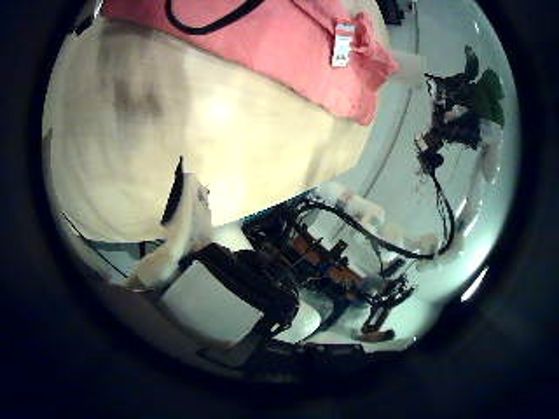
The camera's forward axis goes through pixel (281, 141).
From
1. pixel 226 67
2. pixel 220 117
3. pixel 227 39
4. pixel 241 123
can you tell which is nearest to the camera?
pixel 227 39

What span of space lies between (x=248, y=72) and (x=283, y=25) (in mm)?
78

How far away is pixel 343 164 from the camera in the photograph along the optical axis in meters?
0.566

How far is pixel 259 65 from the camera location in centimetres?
14.4

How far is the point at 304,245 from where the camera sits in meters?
1.349

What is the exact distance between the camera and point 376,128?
1.011 meters

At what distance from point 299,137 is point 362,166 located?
1149mm

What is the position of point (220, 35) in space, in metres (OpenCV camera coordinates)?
(-0.060, -0.105, 0.101)

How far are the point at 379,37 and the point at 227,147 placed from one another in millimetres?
660

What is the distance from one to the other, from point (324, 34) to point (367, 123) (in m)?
0.350

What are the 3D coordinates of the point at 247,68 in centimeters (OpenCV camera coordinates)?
(-4.2, -8.8, 14.5)

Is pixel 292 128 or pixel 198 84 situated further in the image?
pixel 292 128

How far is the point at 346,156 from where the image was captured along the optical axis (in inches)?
21.60

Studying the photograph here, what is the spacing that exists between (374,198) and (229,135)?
1405mm

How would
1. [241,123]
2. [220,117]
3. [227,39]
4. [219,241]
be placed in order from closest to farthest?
[227,39] < [220,117] < [241,123] < [219,241]

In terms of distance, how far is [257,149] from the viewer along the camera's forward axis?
211 millimetres

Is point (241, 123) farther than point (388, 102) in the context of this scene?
No

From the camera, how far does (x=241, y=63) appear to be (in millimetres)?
133

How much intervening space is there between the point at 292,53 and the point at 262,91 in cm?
6.9

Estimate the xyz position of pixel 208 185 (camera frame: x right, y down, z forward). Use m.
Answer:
(-0.109, 0.067, 0.177)

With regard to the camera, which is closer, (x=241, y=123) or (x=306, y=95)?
(x=241, y=123)

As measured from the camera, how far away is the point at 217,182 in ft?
0.606

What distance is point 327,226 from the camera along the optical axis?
1.397 m
